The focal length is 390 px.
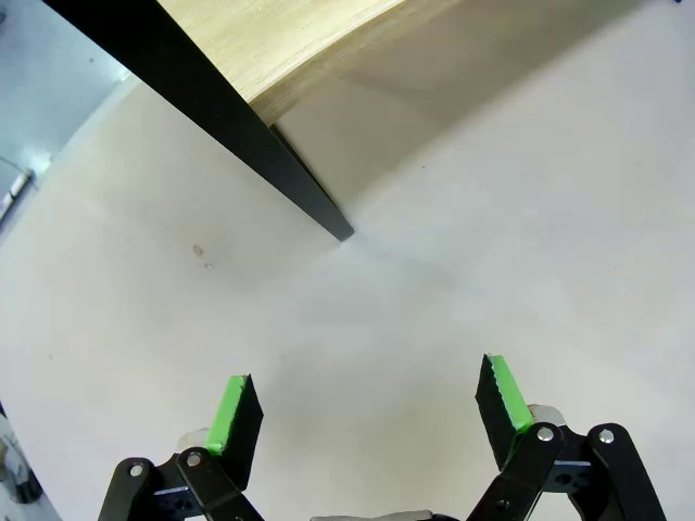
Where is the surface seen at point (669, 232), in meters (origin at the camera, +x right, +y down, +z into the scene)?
(0.231, -0.024, 0.214)

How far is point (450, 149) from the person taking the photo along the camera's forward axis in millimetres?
242

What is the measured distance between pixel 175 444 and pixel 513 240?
27.2cm

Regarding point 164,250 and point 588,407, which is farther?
point 164,250

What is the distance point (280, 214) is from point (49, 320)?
234mm

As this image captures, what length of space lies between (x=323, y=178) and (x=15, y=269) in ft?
1.03

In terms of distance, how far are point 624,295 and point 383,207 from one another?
174 millimetres

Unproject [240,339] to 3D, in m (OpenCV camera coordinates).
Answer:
(-0.070, 0.048, 0.248)

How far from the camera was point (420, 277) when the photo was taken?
0.777 feet

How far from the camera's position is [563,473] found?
78 millimetres

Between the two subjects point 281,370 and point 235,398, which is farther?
point 281,370

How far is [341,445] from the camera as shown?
233mm

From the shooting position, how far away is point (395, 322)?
23.6cm

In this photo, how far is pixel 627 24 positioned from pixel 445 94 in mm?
200

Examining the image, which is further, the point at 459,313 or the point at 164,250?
the point at 164,250

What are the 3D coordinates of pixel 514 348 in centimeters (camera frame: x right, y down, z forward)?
(10.3, 5.1, 22.4)

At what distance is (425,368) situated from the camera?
9.09 inches

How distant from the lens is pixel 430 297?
23.5cm

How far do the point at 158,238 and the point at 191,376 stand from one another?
0.10 m

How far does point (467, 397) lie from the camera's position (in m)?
0.23

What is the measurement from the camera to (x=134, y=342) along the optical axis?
10.20 inches
